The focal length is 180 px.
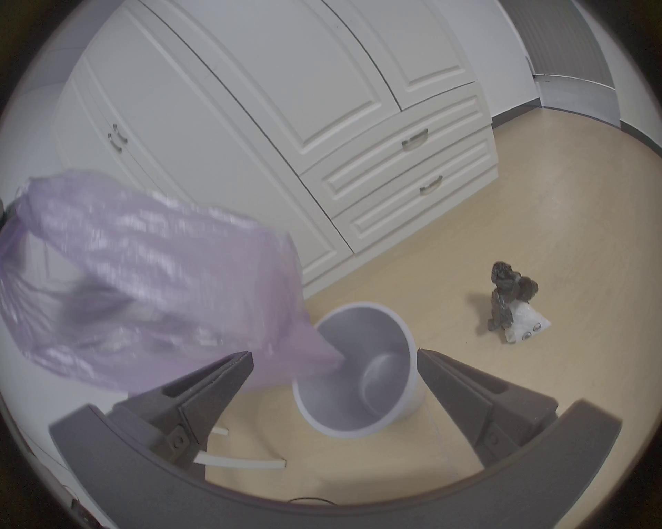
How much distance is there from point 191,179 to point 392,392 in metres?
0.860

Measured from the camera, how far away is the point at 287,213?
0.590m

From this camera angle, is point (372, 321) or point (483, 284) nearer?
point (372, 321)

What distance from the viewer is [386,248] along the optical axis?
739mm

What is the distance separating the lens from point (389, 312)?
281 millimetres

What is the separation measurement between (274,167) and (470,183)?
2.538 ft

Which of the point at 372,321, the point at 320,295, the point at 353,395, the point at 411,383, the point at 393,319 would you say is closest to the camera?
the point at 411,383

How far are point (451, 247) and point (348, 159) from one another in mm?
460

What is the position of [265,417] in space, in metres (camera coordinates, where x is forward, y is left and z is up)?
(0.510, 0.241, -0.558)

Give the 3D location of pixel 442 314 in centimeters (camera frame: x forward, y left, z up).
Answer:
(43.9, -31.0, -13.8)

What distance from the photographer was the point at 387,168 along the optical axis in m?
0.539

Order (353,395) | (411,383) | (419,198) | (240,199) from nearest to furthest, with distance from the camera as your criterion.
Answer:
(411,383) → (353,395) → (240,199) → (419,198)

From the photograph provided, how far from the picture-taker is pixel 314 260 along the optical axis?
0.718 m

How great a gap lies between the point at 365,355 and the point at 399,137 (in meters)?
0.660

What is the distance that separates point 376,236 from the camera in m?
0.690

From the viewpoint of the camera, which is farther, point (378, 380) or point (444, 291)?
point (444, 291)

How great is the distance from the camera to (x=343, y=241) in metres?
0.685

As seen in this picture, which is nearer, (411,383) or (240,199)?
(411,383)

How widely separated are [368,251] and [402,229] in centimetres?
16.4

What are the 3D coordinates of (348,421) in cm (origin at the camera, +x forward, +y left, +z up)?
(26.6, -3.2, -28.8)

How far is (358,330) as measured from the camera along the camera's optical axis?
1.243 feet

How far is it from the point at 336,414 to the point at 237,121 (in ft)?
2.513

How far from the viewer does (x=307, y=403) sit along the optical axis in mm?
264
